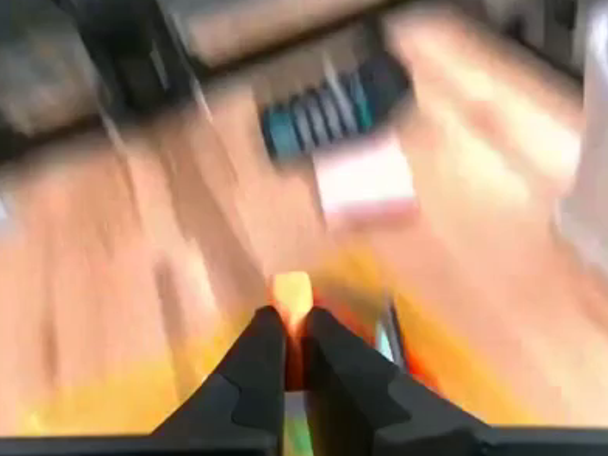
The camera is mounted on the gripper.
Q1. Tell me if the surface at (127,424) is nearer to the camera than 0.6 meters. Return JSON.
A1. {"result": true}

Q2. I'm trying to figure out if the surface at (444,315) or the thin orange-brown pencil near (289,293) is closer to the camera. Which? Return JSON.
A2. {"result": "thin orange-brown pencil near (289,293)"}

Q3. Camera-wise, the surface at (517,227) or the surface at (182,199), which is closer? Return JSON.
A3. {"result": "surface at (517,227)"}

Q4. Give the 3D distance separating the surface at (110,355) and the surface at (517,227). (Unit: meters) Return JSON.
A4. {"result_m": 0.329}

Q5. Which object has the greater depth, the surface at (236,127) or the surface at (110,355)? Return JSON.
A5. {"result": "surface at (236,127)"}

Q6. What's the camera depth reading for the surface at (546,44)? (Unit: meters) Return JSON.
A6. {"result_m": 0.542}

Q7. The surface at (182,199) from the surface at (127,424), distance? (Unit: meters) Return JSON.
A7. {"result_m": 0.229}

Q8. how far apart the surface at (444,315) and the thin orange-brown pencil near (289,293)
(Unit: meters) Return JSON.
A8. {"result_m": 0.279}

